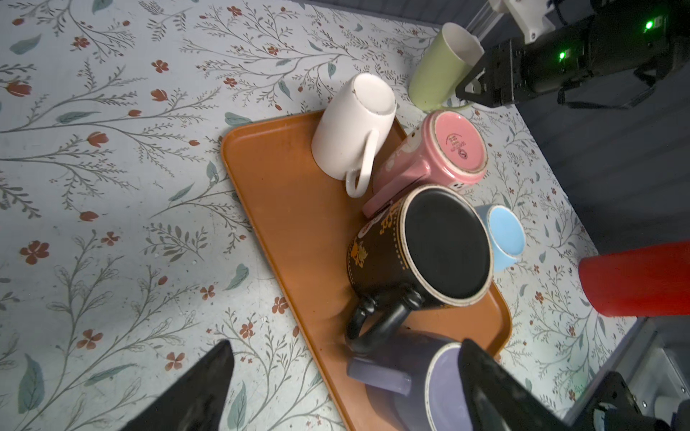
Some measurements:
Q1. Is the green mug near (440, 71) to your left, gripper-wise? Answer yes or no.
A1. No.

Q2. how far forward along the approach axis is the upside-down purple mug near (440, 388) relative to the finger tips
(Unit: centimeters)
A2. 5.1 centimeters.

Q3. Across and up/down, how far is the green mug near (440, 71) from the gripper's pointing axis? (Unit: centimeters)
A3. Right 15.2 centimeters, up 10.7 centimeters.

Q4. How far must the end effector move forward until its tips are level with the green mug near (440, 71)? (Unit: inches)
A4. 14.3 inches.

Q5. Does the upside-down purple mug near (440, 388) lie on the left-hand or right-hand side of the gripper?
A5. Right.

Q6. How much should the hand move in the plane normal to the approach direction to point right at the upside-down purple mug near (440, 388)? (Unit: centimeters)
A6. Right 7.6 centimeters, down 11.1 centimeters.

